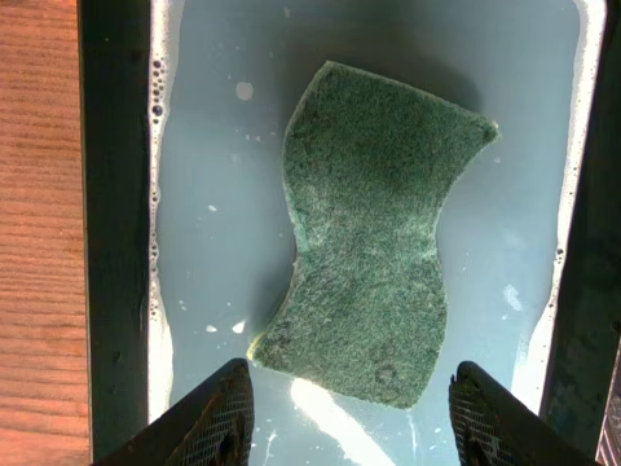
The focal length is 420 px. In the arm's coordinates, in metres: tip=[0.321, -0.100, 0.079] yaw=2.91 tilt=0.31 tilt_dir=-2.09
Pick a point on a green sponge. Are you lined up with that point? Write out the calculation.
Green sponge: pixel (368, 246)
Going straight down, the gripper lands at: (335, 300)
Error right in the picture ≈ 0.012 m
Error up in the picture ≈ 0.019 m
Picture right, in the arm's axes = (cos(yaw), sin(yaw)) = (cos(2.91), sin(2.91)) = (-0.973, 0.230)
Picture up, in the arm's axes = (-sin(yaw), cos(yaw)) = (-0.230, -0.973)
Move = error right × picture right + error up × picture up = 0.012 × (-0.973, 0.230) + 0.019 × (-0.230, -0.973) = (-0.016, -0.016) m
New position = tip + move = (0.321, -0.100) + (-0.016, -0.016) = (0.305, -0.116) m
Distance to move = √((-0.016)² + (-0.016)²) = 0.023 m
Lined up (within 0.02 m)? 0.023 ≥ 0.02, so no
